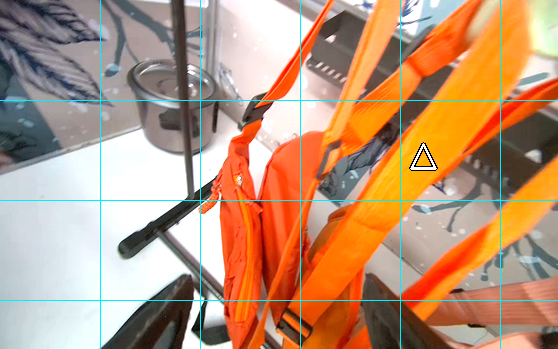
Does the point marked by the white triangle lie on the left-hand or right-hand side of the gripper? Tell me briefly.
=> right
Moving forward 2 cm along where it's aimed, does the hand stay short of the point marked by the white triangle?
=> Yes
